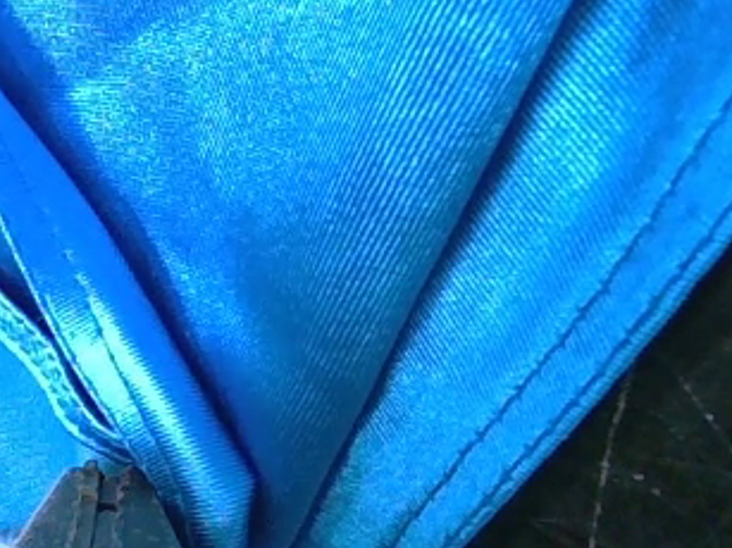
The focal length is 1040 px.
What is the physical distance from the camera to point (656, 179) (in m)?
0.087

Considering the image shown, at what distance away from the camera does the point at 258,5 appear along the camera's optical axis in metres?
0.108

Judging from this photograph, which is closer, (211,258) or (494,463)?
(494,463)

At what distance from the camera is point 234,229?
119mm

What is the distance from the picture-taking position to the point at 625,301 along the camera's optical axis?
0.091m

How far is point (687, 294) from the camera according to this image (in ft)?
0.289

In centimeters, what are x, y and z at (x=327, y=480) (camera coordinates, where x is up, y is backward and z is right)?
(-2.4, -11.9, -0.5)

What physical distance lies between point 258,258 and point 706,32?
52 mm

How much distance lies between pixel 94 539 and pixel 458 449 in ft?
0.129

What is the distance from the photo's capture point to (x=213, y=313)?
125mm

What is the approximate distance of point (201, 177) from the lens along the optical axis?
121 mm

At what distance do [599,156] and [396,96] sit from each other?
1.9cm

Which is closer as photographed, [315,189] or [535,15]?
[535,15]

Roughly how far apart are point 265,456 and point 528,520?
0.034 metres

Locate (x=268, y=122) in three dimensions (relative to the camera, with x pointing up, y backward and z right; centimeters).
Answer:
(1.6, -11.1, -1.1)

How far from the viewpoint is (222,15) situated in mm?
112

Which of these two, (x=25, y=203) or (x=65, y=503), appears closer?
(x=65, y=503)

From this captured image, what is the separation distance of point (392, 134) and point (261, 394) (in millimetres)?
38

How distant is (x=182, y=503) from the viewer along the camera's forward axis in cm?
12.9

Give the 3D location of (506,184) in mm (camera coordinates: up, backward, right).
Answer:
(8, -96, 12)

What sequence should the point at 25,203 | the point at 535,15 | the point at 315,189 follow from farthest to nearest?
1. the point at 25,203
2. the point at 315,189
3. the point at 535,15

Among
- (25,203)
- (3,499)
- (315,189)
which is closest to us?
(315,189)
